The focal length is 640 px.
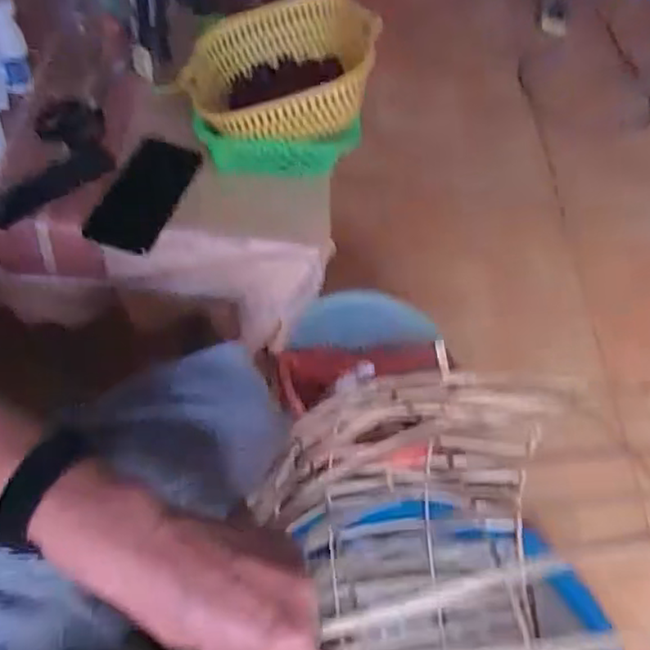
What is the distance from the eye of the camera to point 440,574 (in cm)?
85.5

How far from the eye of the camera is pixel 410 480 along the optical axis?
2.683ft

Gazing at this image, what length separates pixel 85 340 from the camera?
2.725ft

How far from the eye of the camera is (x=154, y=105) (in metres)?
0.776

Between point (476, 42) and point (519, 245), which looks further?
point (476, 42)

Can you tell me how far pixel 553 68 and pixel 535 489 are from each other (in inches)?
51.53

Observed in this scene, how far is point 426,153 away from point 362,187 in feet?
0.542

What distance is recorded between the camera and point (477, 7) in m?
1.750

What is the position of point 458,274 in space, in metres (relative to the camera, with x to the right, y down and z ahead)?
(0.265, -0.104, 1.357)

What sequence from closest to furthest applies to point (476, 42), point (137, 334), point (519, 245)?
point (137, 334)
point (519, 245)
point (476, 42)

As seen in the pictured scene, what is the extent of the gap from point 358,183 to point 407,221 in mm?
132

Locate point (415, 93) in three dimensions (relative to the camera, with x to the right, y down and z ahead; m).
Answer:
(0.195, -0.522, 1.474)

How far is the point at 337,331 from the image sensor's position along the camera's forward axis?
933 mm

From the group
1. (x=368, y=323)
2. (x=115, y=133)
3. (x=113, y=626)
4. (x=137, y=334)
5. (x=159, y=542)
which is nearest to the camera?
(x=159, y=542)

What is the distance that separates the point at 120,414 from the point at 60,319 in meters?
0.370

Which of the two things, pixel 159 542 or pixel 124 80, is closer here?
pixel 159 542

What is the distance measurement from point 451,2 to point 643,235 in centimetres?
78.3

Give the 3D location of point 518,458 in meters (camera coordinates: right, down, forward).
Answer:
(0.225, 0.159, 0.797)

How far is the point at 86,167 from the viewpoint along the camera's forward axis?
705mm

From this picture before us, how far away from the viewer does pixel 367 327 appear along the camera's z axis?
0.926 metres

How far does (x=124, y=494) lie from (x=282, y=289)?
42.7 cm

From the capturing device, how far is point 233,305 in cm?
75.7
